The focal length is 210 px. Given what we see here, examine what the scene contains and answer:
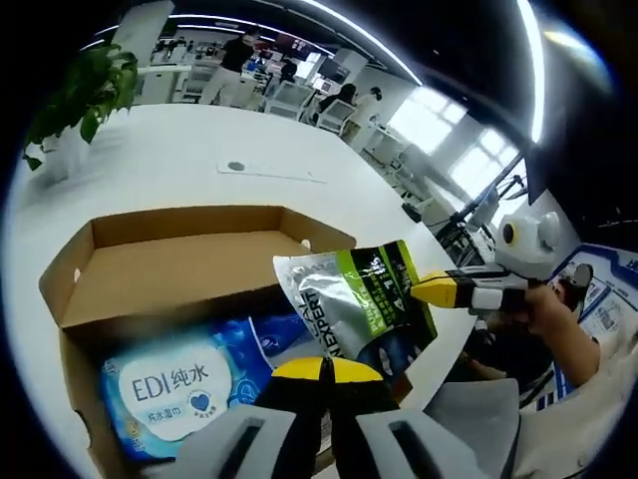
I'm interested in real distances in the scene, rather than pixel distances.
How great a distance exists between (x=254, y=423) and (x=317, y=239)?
23.7 cm

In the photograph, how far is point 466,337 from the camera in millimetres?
450

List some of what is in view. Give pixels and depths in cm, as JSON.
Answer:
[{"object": "open box", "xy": [169, 254], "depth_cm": 18.1}]

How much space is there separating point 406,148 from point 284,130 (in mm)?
4218

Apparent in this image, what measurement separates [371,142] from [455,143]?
189.7 centimetres

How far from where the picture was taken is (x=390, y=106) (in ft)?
13.10

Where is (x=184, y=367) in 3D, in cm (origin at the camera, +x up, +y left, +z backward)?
(-8.6, 11.6, -12.4)

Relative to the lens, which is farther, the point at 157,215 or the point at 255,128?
the point at 255,128

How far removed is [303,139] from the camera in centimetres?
74.8

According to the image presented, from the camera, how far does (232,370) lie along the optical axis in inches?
5.71

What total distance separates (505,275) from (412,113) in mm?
5424

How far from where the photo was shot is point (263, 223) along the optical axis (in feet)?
1.01

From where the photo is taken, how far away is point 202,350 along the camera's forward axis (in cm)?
14.1

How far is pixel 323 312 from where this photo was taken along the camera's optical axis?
13.7 cm

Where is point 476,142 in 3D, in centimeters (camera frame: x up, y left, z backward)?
(248.1, -309.5, -307.8)

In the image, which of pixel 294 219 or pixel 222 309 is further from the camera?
pixel 294 219

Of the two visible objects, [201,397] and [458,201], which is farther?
[458,201]

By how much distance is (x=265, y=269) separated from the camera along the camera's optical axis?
200mm
